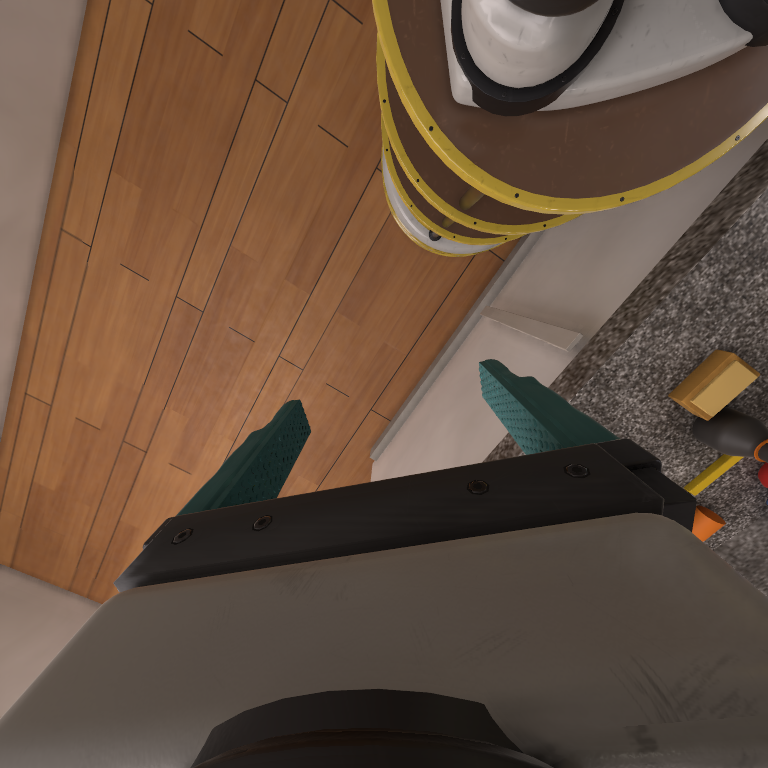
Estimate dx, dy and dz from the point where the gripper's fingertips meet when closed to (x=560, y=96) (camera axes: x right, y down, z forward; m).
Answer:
(0.202, -0.345, 0.162)

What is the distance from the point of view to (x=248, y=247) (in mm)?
1278

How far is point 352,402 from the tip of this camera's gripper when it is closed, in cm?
133.4

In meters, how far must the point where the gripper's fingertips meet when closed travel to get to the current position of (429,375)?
1.195

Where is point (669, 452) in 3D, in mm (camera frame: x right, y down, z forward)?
(486, 117, 506)

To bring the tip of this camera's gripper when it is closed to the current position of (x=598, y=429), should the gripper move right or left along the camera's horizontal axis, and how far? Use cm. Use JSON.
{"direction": "right", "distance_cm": 6.1}

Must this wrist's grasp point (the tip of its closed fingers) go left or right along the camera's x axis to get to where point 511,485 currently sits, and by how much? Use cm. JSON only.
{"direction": "right", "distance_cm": 2.3}

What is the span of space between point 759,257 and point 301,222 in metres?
1.296

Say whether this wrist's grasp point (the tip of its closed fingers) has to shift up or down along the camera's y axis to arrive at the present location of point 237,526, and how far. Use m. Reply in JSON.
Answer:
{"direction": "down", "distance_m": 0.025}

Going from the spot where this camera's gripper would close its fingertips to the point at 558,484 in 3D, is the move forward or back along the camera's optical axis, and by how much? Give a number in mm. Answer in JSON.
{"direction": "back", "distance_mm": 125}

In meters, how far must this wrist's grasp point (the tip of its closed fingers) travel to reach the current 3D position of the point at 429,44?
0.465

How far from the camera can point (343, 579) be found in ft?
0.167

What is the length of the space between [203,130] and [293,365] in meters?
0.970

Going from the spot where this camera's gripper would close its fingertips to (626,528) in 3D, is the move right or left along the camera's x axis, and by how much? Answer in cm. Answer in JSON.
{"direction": "right", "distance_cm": 3.5}

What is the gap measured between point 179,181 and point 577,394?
5.212ft

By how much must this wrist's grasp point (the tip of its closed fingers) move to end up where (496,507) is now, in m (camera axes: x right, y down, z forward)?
(0.018, 0.015, -0.127)

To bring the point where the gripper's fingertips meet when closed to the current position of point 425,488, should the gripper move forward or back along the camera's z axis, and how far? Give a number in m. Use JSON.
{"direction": "back", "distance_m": 0.117}

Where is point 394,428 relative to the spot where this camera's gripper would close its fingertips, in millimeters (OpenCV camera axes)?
(47, 209, 1274)

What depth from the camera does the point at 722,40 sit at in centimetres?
32.1

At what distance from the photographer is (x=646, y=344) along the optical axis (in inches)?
17.58
